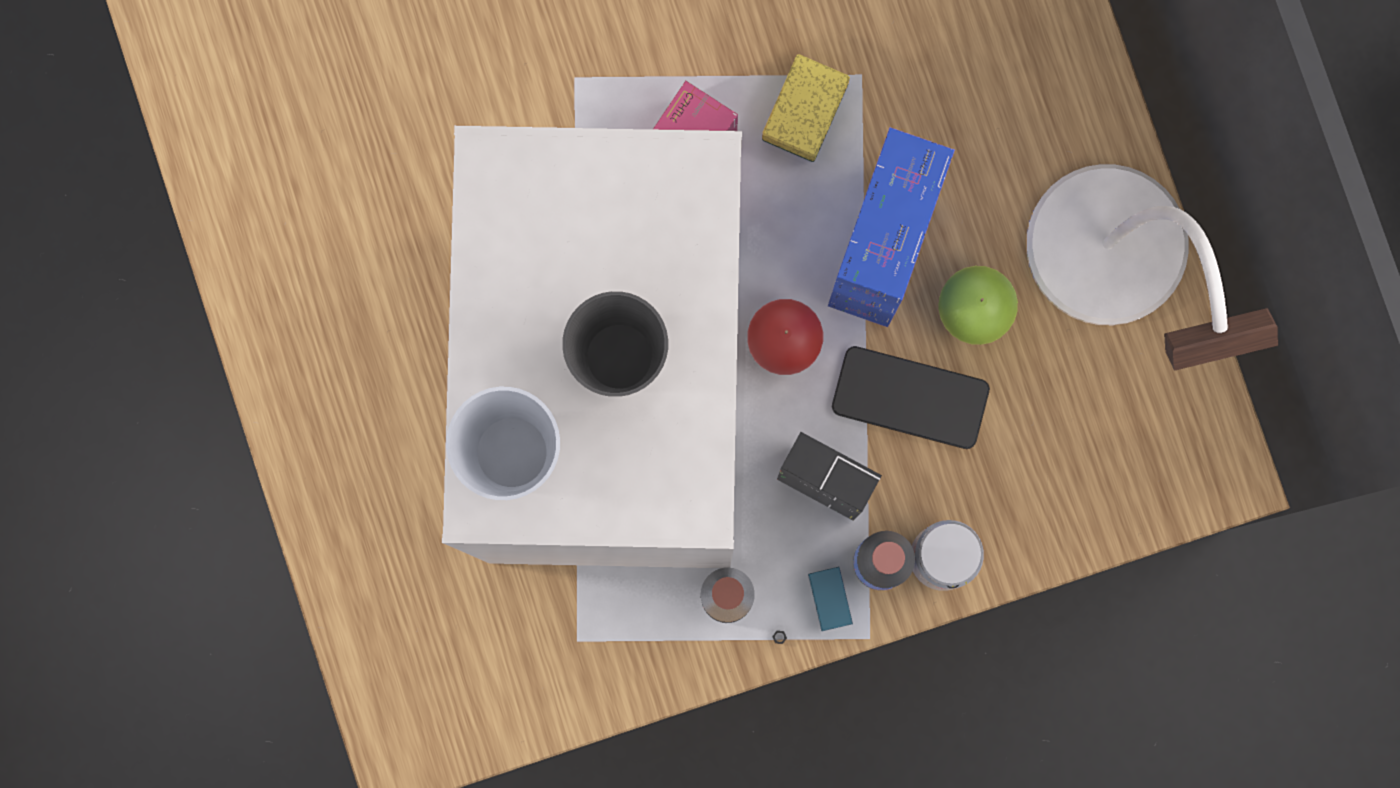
Determine whether point (272, 630) is positioned farther from the camera than the block at (830, 599).
Options: No | Yes
=> Yes
How far back from the lens is the cup at (503, 443)?
Options: 119 cm | 228 cm
=> 228 cm
Looking at this photo, what's the depth of point (937, 568)?
Options: 266 cm | 152 cm
=> 266 cm
For my depth test, please say which of point (919, 298) and point (1366, 222) is the farther object.
Options: point (919, 298) | point (1366, 222)
=> point (919, 298)
Find the distance between the bottle at (727, 595) and the camera.
Options: 259 cm | 180 cm
=> 259 cm
distance from camera to the sponge at (805, 108)?
Options: 396 cm | 276 cm | 568 cm | 813 cm
=> 276 cm
